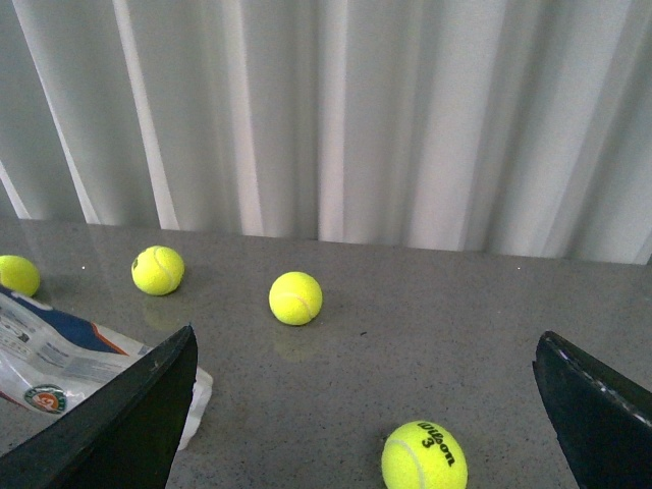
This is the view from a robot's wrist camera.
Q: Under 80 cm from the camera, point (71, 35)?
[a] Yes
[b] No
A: a
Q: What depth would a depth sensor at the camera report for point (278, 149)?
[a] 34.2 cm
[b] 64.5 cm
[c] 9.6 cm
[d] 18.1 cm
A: b
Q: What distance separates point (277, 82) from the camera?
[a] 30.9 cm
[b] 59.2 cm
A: b
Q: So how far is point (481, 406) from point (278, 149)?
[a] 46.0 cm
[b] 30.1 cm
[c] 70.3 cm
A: a
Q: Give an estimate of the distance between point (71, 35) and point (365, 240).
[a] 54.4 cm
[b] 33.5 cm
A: a
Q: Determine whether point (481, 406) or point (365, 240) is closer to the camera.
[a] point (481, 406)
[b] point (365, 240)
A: a
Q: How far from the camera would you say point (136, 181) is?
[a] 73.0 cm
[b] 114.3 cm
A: a
